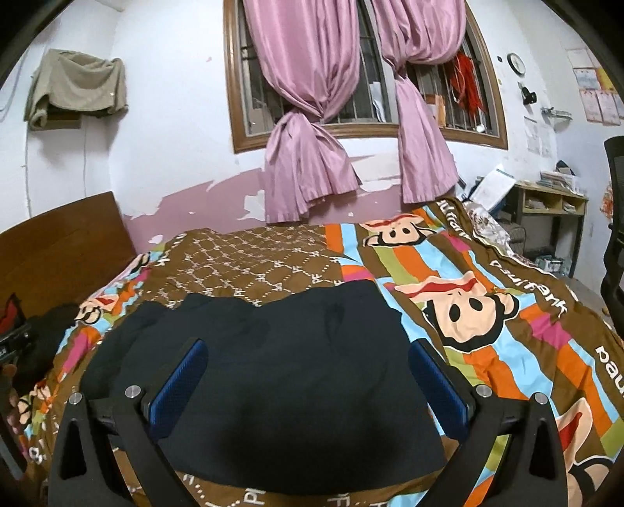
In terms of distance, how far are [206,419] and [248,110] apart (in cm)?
138.1

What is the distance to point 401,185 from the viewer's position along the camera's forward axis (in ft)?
3.90

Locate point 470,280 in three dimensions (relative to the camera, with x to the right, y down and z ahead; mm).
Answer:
(477, 27, 594)

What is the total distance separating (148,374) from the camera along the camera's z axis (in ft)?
0.77

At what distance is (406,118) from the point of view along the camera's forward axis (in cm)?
100.6

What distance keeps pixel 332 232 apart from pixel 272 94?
853mm

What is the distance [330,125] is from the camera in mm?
1079

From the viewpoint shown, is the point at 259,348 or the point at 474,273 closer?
the point at 259,348

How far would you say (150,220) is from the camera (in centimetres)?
124.4

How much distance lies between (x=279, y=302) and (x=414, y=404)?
0.24 m

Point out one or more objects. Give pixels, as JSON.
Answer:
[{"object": "black chair", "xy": [614, 234]}, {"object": "shelf", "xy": [554, 211]}]

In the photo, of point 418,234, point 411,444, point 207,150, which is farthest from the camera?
point 207,150

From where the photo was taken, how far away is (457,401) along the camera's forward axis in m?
0.06

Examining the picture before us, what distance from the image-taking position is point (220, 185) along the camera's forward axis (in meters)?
1.19

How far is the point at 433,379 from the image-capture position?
0.265ft

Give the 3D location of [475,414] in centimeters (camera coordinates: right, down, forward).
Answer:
(5.6, 4.8, 5.5)

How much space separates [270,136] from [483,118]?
1.42 m

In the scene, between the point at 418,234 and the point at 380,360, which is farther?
the point at 418,234
